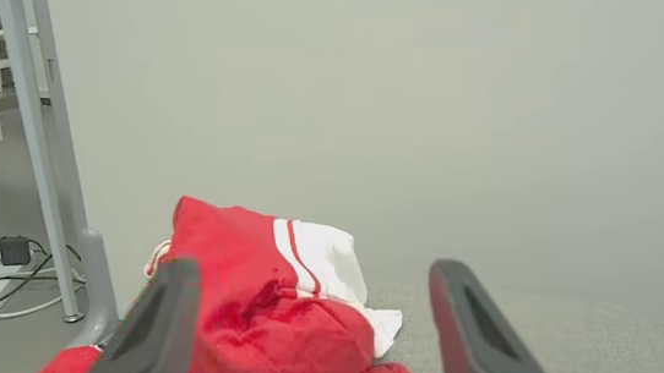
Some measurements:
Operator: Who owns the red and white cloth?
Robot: Can't tell from the photo
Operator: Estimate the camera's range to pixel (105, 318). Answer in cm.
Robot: 96.2cm
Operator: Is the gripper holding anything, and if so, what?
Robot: The gripper's fingers are apart and it doesn't appear to be holding anything.
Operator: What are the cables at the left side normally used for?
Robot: Carrying power or data
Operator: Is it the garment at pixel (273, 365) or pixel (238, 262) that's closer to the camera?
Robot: the garment at pixel (273, 365)
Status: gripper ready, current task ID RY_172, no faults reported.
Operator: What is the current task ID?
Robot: The current task ID is RY_172.
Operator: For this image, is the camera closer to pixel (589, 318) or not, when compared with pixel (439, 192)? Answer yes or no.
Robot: yes
